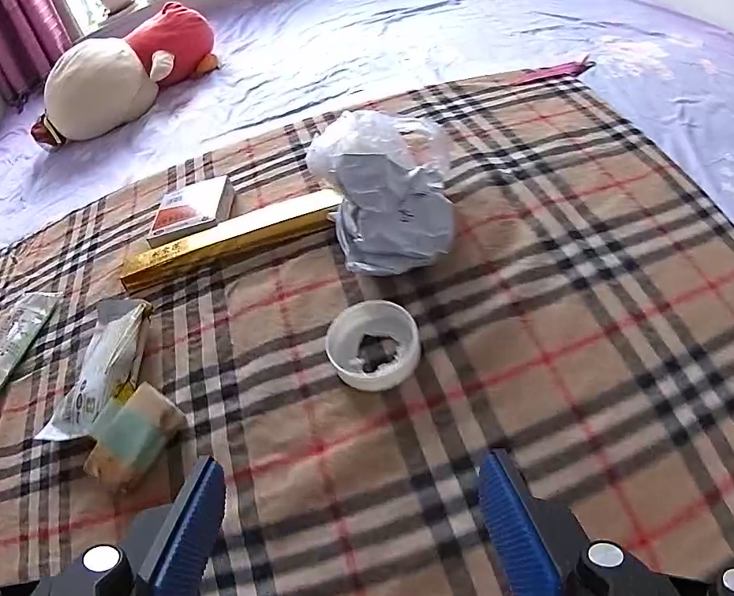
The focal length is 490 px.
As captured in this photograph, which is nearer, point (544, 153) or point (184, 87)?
point (544, 153)

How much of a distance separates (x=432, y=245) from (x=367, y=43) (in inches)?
40.45

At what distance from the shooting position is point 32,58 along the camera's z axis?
126.9 centimetres

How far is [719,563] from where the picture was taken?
4.82 inches

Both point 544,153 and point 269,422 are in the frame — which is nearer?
point 269,422

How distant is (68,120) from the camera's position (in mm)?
991

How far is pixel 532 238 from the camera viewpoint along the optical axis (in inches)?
9.42

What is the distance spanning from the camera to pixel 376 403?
198mm

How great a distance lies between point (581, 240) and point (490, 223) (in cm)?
4.9

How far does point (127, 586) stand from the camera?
0.065 meters

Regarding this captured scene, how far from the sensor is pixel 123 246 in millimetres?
316

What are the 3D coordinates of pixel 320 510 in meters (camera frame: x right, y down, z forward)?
(-0.018, 0.081, 0.173)

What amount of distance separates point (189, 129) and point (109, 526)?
0.948 meters

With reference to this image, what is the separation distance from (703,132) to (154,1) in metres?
1.746

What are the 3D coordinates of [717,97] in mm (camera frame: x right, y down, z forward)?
(690, -414, 717)

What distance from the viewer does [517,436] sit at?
0.176 metres

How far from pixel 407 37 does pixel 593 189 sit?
0.979 m

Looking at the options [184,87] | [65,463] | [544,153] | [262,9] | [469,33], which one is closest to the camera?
[65,463]

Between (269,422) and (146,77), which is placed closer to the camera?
(269,422)

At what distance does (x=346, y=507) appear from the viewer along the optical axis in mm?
171

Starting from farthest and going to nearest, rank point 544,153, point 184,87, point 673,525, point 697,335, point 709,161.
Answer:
1. point 184,87
2. point 709,161
3. point 544,153
4. point 697,335
5. point 673,525

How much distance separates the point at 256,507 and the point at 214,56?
127.7 cm

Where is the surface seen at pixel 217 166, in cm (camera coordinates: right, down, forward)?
(-11.5, -10.4, 35.5)
